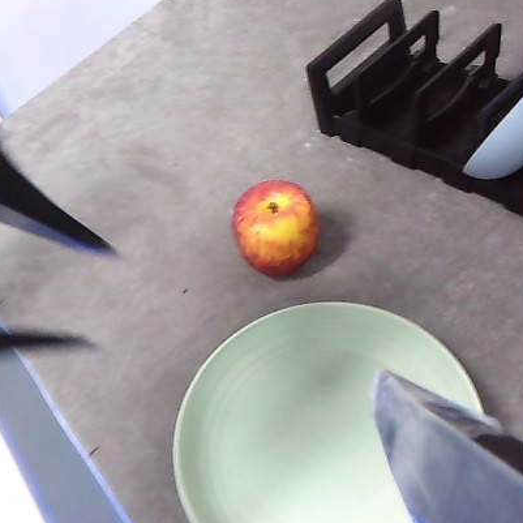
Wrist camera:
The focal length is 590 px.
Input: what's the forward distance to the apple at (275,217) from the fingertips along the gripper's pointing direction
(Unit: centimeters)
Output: Estimated 33.0 cm.
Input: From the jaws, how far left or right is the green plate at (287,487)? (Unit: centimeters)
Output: Best guess: 7.6 cm right.
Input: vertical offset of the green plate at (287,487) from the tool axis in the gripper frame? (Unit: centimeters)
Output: Move 20.2 cm down.
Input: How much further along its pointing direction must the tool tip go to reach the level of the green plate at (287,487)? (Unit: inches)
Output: 7.8 in in the pointing direction.
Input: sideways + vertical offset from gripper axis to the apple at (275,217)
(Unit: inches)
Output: You'd move 3.2 in right and 2.1 in down.
